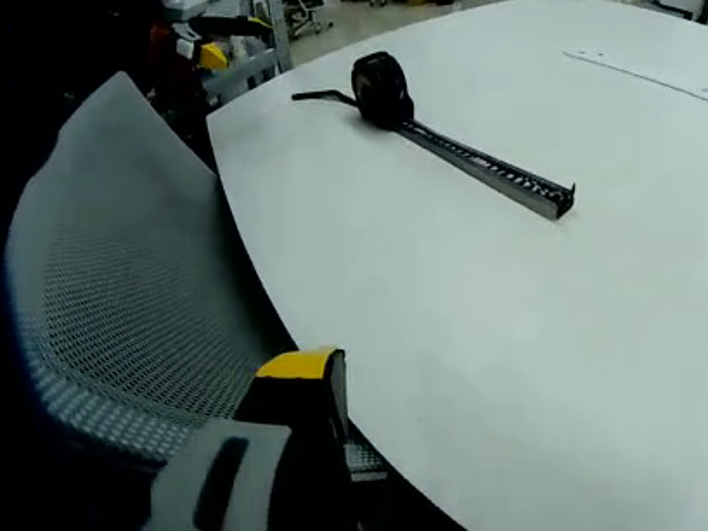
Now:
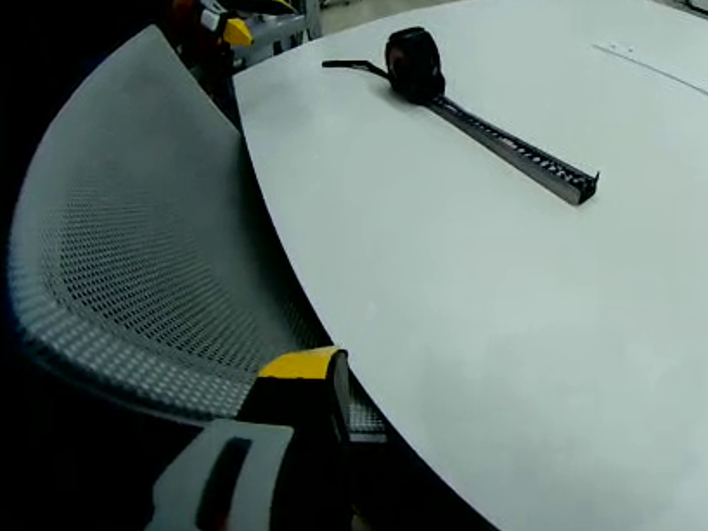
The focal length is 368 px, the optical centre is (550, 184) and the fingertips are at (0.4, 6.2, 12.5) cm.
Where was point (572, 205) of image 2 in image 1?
[550, 220]
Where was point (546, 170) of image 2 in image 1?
[520, 186]
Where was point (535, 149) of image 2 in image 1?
[508, 166]
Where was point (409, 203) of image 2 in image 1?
[385, 232]
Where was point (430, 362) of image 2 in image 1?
[420, 392]
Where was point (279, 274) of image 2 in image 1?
[263, 318]
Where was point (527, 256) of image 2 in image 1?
[508, 277]
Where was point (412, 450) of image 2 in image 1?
[410, 484]
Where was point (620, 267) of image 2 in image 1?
[605, 278]
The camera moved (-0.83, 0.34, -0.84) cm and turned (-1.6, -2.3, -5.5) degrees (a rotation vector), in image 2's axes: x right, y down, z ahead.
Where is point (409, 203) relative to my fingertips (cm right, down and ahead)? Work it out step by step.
Match in image 1: (385, 232)
Lens distortion: small
Without the rotation = (385, 232) rotated by (1.6, 2.3, 5.5) degrees = (400, 206)
Shift in x = 400 - 409 = -9 px, too small to triangulate
Depth ≈ 30.7 cm
Right of the camera ≈ -12.5 cm
Down from the camera ≈ 1.7 cm
Offset = (right, down, depth) - fingertips = (-12.5, 1.7, 30.7) - (0.4, 6.2, 12.5) = (-12.9, -4.5, 18.2) cm
Between the fingers? no
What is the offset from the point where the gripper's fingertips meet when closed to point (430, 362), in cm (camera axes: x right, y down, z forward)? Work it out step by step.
Match in image 1: (420, 392)
Lens distortion: too large to triangulate
Depth ≈ 20.4 cm
Right of the camera ≈ -7.6 cm
Down from the camera ≈ 11.3 cm
Offset = (right, down, depth) - fingertips = (-7.6, 11.3, 20.4) - (0.4, 6.2, 12.5) = (-8.0, 5.1, 7.9) cm
Between the fingers? no
